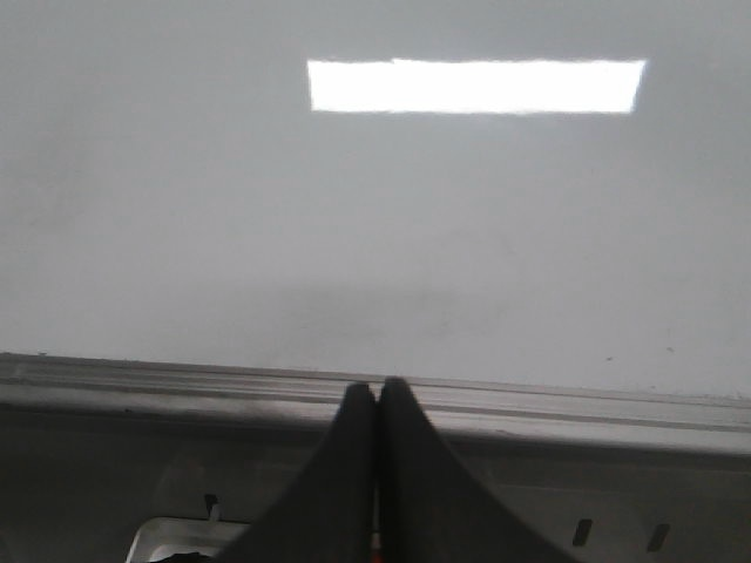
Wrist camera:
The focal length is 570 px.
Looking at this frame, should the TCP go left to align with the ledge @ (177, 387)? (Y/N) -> Y
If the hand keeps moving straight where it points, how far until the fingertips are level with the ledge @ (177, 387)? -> 8.4 centimeters
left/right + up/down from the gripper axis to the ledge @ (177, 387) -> left 7.3 centimeters and down 4.3 centimeters
